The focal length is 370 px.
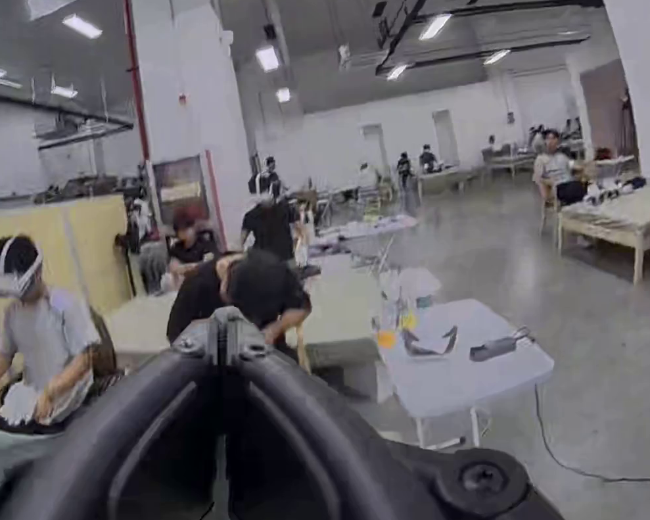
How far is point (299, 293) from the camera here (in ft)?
5.487

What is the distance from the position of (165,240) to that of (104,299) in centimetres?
105.8

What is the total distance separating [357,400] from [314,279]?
1.101 meters

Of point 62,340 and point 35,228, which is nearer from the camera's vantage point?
point 62,340

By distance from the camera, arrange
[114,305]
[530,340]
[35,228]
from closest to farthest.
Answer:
[530,340] < [35,228] < [114,305]

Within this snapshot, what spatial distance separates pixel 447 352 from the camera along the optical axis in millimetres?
1097

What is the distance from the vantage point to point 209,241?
3.663 meters

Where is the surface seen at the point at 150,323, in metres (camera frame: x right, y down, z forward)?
(-1.154, 0.476, 2.367)

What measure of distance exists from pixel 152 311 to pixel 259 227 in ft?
3.690

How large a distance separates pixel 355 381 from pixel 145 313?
61.84 inches

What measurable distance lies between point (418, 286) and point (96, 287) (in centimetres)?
262.9

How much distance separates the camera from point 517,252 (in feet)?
13.270

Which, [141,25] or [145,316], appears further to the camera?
[141,25]

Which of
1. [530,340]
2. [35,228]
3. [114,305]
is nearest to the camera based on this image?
[530,340]

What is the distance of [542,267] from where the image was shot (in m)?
3.480

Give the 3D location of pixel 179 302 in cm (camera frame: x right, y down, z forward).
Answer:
(-60.4, 19.7, 151.3)

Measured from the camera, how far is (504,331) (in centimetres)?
117.5

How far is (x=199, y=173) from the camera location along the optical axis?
366.7cm

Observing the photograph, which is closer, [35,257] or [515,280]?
[35,257]

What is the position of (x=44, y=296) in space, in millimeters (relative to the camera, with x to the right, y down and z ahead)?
(-1127, 219, 1256)

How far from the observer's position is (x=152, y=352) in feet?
6.343

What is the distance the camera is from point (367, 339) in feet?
6.253

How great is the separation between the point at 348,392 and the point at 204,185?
2.601m
